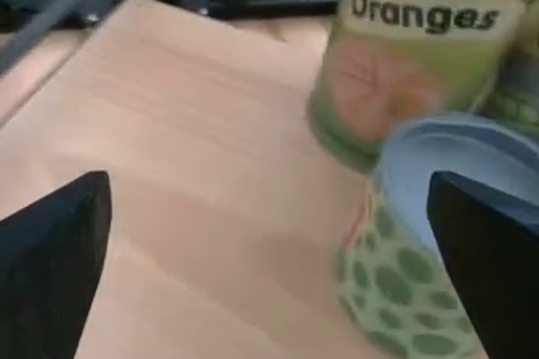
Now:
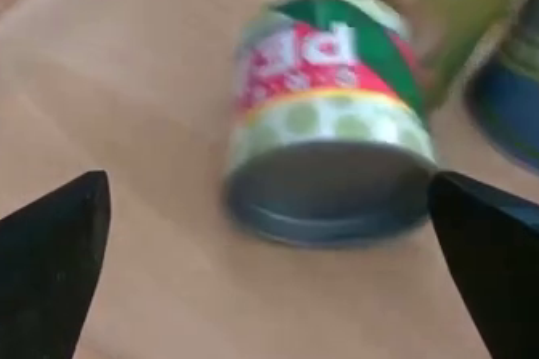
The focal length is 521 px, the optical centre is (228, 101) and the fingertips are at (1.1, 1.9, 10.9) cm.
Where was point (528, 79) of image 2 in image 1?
[520, 132]
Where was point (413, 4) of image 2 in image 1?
[415, 74]
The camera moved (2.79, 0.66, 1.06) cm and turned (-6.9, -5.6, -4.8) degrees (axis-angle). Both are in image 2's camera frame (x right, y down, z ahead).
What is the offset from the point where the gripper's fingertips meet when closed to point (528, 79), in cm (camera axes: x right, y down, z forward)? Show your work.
In image 1: (520, 132)
Lens distortion: small
With the camera's turn undone = (520, 132) rotated by (6.9, 5.6, 4.8) degrees = (589, 97)
Shift in x = 589 - 528 = 61 px
Pixels from centre = 589 - 228 = 361 px
Depth = (focal length * move right - pixels from centre * move ahead) / shift = (521 * 2.79 - 361 * 1.06) / 61 = (1453.59 - 382.66) / 61 = 1070.93 / 61 = 17.6 cm
Right of the camera = (x - centre x) * depth / focal length = (528 - 228) * 17.6 / 521 = 10.1 cm
Down from the camera = (y - centre y) * depth / focal length = (79 - 101) * 17.6 / 521 = -0.7 cm
Offset = (right, down, depth) - fingertips = (10.1, -0.7, 17.6) - (1.1, 1.9, 10.9) = (9.0, -2.6, 6.7) cm
Between the fingers? no
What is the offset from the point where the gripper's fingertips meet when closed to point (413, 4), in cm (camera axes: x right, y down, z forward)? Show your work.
In image 1: (415, 74)
Lens distortion: small
With the camera's turn undone = (415, 74) rotated by (6.9, 5.6, 4.8) degrees = (482, 27)
Shift in x = 482 - 413 = 69 px
Pixels from centre = 482 - 228 = 254 px
Depth = (focal length * move right - pixels from centre * move ahead) / shift = (521 * 2.79 - 254 * 1.06) / 69 = (1453.59 - 269.24) / 69 = 1184.35 / 69 = 17.2 cm
Right of the camera = (x - centre x) * depth / focal length = (413 - 228) * 17.2 / 521 = 6.1 cm
Down from the camera = (y - centre y) * depth / focal length = (4 - 101) * 17.2 / 521 = -3.2 cm
Offset = (right, down, depth) - fingertips = (6.1, -3.2, 17.2) - (1.1, 1.9, 10.9) = (5.0, -5.1, 6.3) cm
Between the fingers? no
